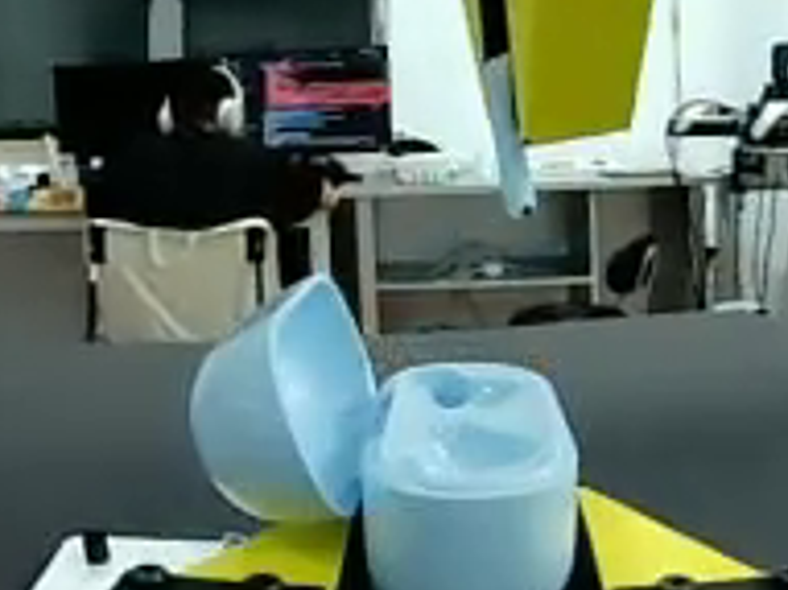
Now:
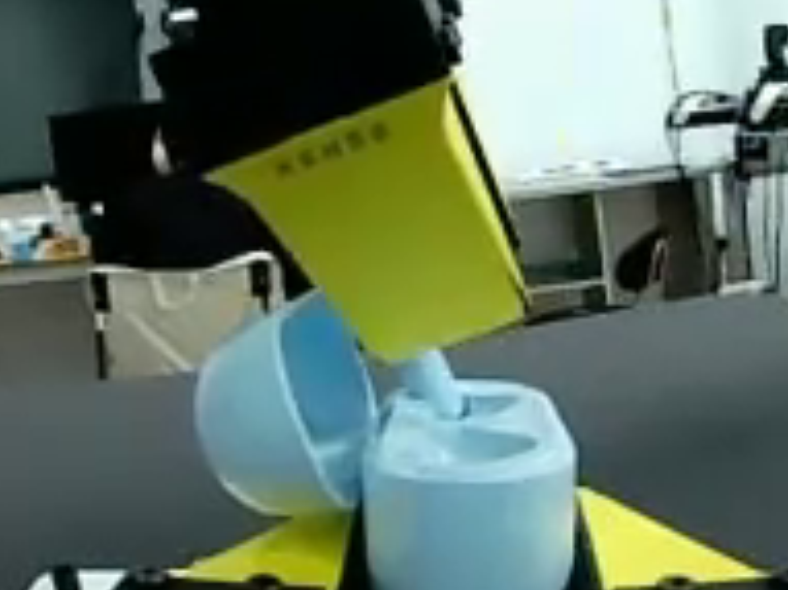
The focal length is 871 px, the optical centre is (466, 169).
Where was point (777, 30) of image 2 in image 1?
[785, 49]
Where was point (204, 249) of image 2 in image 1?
[197, 213]
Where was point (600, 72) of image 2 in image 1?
hidden
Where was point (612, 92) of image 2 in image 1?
hidden
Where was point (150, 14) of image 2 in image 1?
out of view
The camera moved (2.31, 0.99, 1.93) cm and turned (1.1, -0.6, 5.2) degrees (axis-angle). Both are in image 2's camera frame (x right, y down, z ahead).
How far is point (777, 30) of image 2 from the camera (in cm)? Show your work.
Match in image 1: (785, 49)
Lens distortion: too large to triangulate
Depth by eye ≈ 212.3 cm
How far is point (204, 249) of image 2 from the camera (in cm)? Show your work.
Match in image 1: (197, 213)
Lens distortion: too large to triangulate
Depth by eye ≈ 183.3 cm
